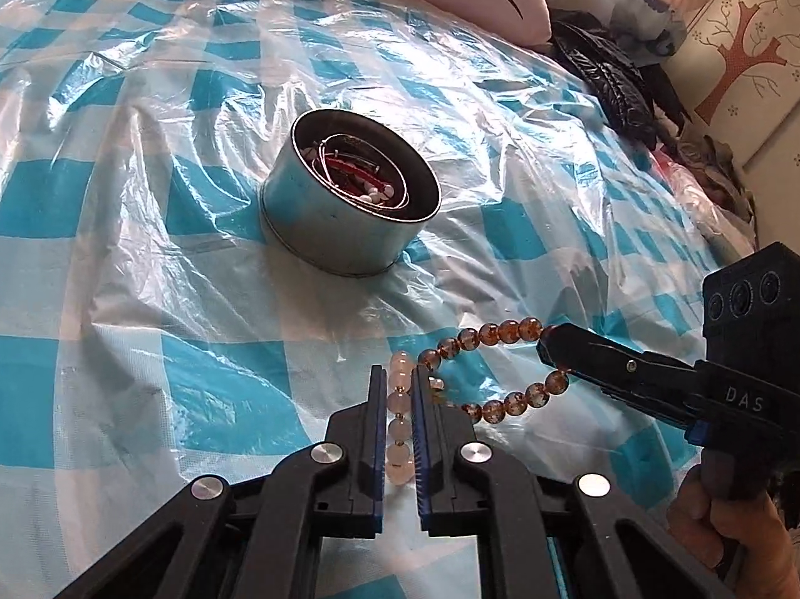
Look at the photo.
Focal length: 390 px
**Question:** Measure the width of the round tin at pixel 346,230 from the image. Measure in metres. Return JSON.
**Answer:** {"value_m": 0.086}

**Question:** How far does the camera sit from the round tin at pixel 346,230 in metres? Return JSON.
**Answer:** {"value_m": 0.192}

